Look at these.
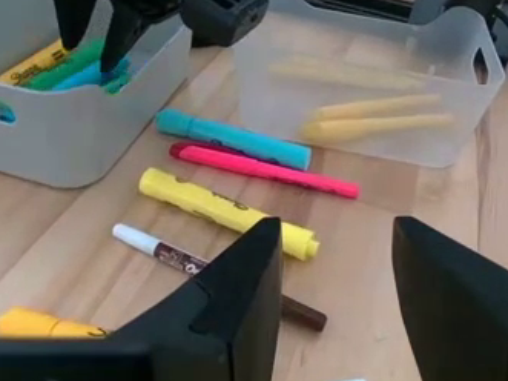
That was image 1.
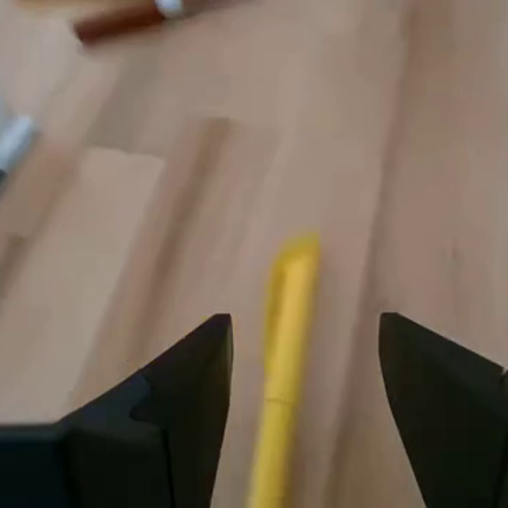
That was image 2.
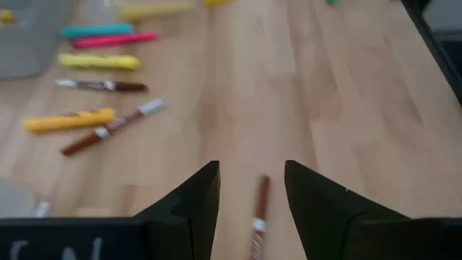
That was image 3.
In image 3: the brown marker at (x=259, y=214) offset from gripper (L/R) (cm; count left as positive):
-2
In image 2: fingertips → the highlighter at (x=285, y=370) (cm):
4
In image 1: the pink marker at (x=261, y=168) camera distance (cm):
35
